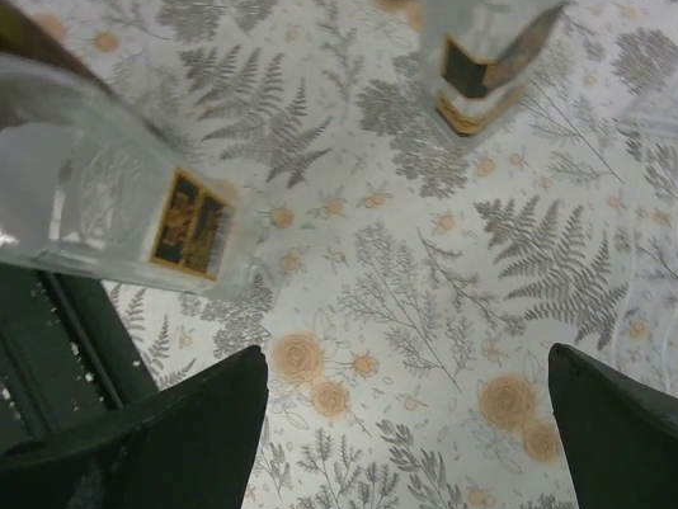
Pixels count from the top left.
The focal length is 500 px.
Give the horizontal offset in the image from the fingertips to the bottle at (484, 32).
About 4.0 cm to the right.
How much left-right adjustment before the fingers are lined up with the brown label at (193, 232)?
Approximately 11.6 cm to the left.
Please estimate how far the brown label at (193, 232) lies ahead of the gripper tips along its pointing axis.
Close to 11.8 cm.
How far forward must the end effector still travel before its fingertips come level with the bottle at (484, 32)?
18.3 cm.
